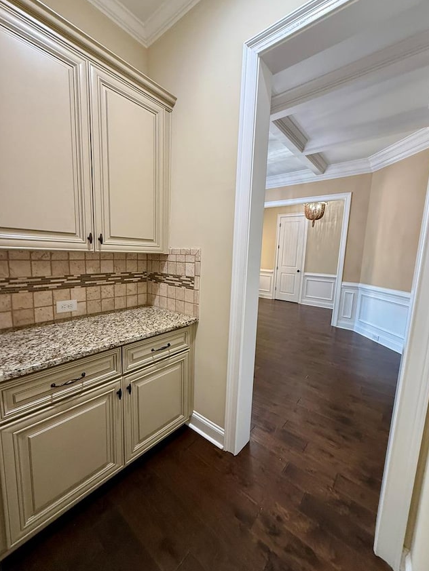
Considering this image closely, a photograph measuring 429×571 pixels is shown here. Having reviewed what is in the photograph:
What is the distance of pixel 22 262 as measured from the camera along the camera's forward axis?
4.60 ft

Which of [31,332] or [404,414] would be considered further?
[31,332]

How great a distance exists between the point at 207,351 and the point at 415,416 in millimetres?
1171

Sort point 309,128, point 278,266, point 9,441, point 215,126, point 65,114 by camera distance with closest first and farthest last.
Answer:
point 9,441 < point 65,114 < point 215,126 < point 309,128 < point 278,266

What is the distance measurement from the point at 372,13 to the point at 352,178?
3806 mm

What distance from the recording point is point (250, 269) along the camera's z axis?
1.45 meters

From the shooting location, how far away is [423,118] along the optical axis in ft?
8.17

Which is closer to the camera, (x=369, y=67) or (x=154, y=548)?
(x=154, y=548)

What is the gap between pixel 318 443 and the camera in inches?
69.3

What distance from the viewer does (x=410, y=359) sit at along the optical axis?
941 mm

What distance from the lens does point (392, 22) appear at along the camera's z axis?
4.50 feet

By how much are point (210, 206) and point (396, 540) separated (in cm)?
196

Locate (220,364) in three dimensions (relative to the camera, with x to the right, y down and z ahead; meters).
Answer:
(0.04, 0.57, 1.64)

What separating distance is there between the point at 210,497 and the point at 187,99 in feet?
8.46

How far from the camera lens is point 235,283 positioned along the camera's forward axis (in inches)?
57.4

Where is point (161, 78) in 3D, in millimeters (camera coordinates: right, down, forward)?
(-417, -1625, 1786)

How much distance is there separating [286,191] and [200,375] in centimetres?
492

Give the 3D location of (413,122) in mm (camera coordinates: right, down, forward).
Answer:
(2244, -1838, 2559)

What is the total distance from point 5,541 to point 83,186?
5.65 feet

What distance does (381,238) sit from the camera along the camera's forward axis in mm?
3783

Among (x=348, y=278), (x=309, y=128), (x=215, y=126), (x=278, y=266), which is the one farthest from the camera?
(x=278, y=266)

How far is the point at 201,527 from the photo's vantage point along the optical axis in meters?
1.18
